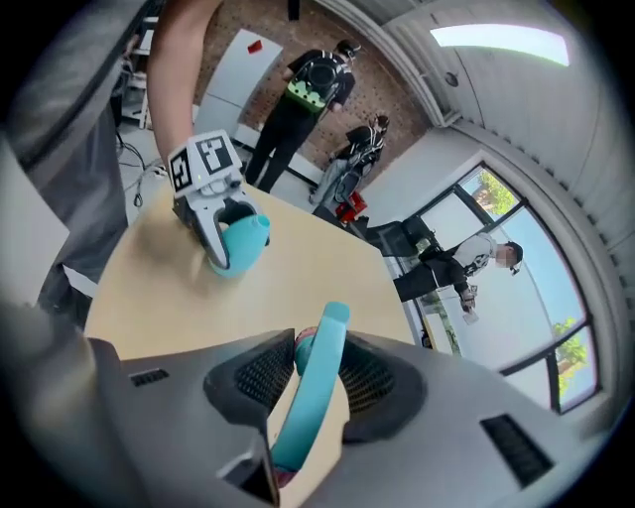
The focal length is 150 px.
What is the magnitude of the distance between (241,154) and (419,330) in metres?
3.49

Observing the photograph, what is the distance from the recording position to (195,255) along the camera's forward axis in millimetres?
266

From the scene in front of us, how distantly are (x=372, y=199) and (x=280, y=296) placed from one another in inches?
109.53

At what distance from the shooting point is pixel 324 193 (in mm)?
2116

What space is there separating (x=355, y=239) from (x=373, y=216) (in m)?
2.08

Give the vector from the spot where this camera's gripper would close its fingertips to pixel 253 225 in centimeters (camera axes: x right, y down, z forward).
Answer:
(-8.3, -9.7, 9.8)

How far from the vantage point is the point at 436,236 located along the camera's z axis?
1872mm

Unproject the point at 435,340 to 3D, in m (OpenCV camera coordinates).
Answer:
(0.916, 0.653, 0.893)

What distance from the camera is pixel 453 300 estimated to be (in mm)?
1525

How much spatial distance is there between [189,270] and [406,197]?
2684 millimetres

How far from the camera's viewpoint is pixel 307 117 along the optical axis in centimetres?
96.5

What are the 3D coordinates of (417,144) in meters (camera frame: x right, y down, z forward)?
(1.782, -1.984, 2.000)

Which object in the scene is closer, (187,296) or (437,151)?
(187,296)

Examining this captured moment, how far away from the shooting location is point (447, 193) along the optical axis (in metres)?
1.75

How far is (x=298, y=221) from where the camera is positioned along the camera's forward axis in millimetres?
525

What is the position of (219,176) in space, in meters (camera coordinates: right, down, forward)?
(-0.132, -0.110, 0.170)

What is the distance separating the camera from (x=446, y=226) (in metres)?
1.76

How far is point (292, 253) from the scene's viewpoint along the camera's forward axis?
43.3cm

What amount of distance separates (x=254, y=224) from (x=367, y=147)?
6.661ft

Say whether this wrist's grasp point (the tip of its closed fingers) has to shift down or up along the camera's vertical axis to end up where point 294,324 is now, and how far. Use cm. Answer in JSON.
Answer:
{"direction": "down", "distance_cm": 10.2}

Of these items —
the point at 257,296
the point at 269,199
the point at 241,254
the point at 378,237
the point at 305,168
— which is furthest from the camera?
the point at 305,168

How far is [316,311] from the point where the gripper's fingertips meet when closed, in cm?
28.3

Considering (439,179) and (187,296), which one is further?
(439,179)

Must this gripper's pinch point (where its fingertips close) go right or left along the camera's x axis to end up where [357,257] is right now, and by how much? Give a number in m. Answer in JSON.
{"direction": "right", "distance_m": 0.190}

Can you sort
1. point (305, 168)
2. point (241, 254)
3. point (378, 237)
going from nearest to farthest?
point (241, 254), point (378, 237), point (305, 168)

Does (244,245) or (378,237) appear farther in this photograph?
(378,237)

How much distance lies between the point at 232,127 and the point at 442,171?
2910 millimetres
